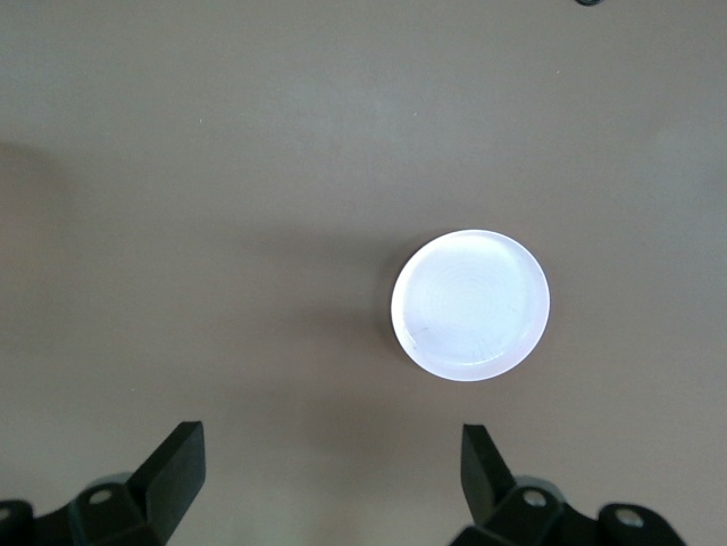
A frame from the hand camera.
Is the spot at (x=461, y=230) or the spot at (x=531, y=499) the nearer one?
The spot at (x=531, y=499).
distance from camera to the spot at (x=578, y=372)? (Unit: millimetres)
557 millimetres.
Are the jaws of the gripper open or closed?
Open
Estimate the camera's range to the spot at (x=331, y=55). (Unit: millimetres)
482 millimetres.
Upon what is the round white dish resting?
A plain greyish-beige surface
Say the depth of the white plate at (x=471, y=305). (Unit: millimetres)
535 millimetres.
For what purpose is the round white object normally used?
It is normally used for holding or serving food.
